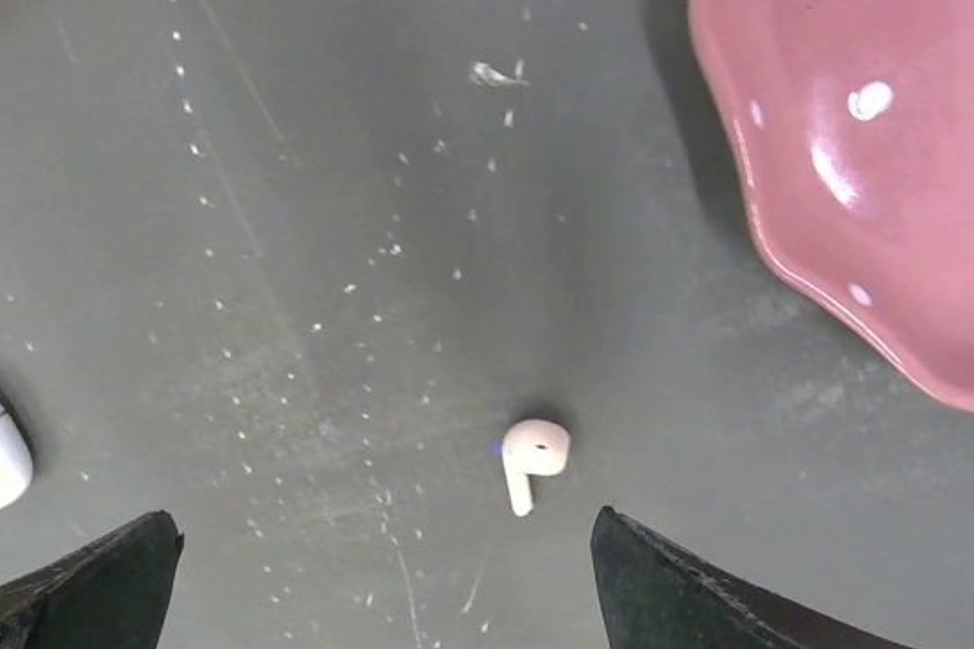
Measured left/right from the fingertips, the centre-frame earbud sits 4.0 centimetres right.
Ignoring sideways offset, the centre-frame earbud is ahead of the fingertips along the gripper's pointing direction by 3.6 centimetres.
